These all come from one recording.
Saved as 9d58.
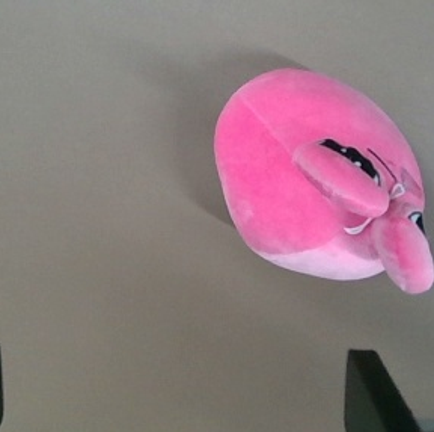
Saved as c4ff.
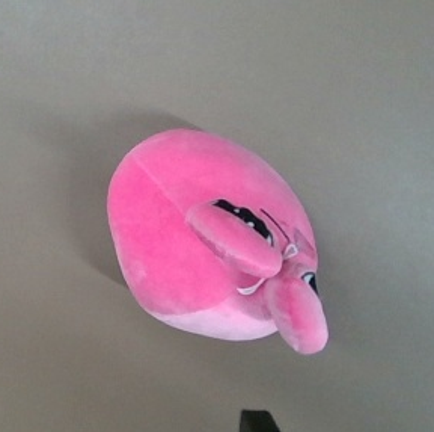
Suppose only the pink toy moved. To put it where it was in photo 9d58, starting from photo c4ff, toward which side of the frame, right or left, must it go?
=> Right
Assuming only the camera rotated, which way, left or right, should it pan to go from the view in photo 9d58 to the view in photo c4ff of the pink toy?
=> Right
